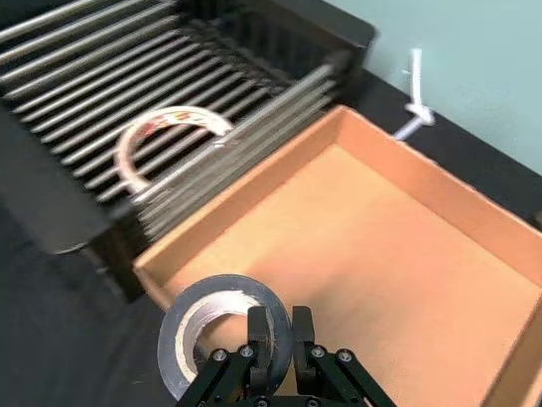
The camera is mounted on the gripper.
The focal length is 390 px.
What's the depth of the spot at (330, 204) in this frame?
around 30.2 centimetres
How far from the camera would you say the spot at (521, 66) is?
around 30.4 centimetres
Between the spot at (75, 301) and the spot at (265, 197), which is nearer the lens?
the spot at (75, 301)
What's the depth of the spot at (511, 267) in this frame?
around 28.1 centimetres
